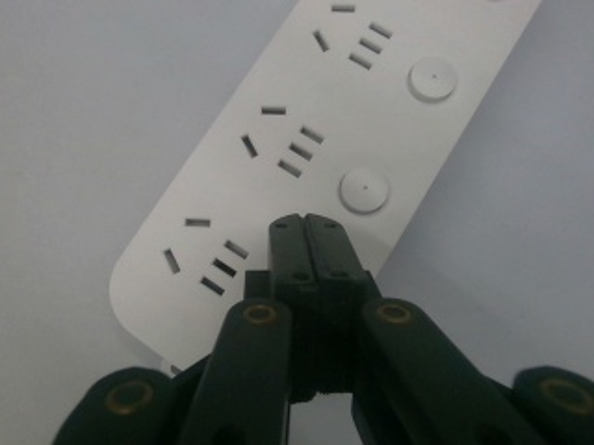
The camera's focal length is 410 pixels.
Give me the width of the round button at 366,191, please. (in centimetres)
1.4 centimetres

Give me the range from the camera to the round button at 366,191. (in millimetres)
It's roughly 119 millimetres from the lens.

